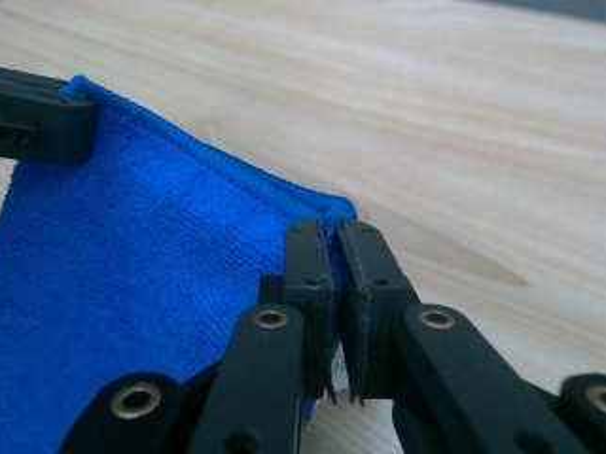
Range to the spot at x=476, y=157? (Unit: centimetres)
20.9
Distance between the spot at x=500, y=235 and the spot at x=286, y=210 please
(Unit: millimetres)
118
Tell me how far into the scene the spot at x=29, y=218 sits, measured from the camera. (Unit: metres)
0.149
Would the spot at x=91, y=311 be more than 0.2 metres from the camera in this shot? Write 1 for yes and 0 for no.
0
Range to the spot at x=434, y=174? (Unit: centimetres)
20.7
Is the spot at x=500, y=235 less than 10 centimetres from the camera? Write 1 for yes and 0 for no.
0
